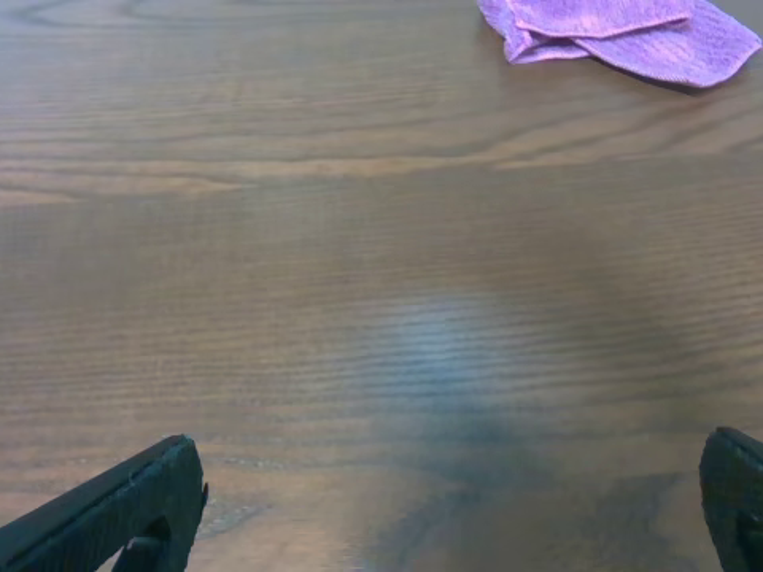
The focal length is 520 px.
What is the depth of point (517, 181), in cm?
29.5
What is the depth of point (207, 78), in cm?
37.2
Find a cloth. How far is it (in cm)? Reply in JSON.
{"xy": [673, 40], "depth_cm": 35.5}
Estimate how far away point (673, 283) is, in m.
0.25
